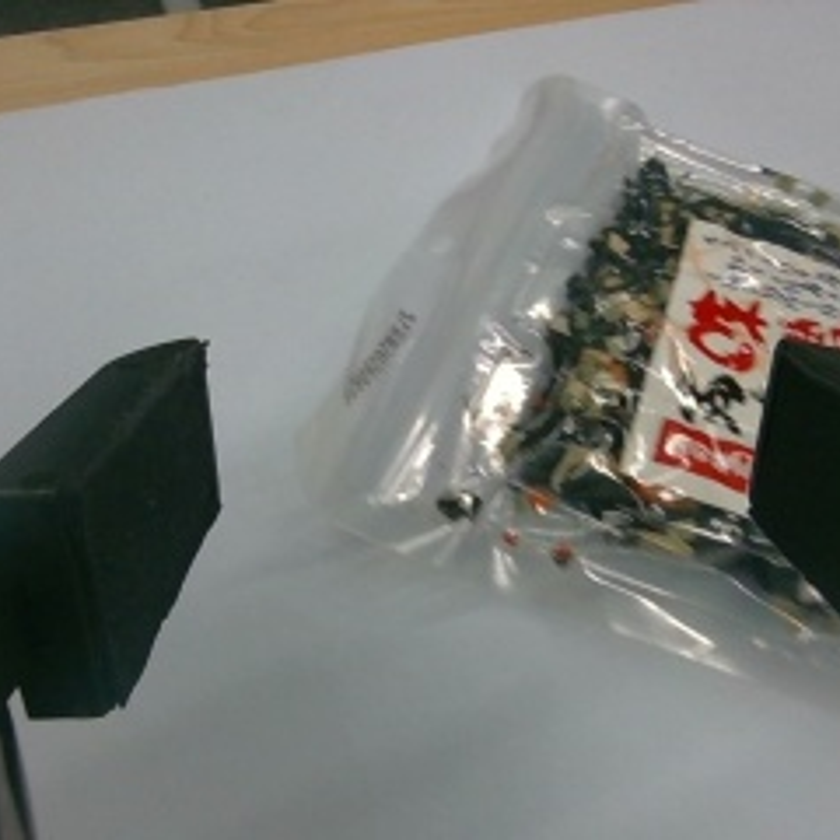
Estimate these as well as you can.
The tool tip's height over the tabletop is 8.4 centimetres.
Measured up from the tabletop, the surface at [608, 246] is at 1.5 centimetres.
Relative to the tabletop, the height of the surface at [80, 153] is 0.0 centimetres.
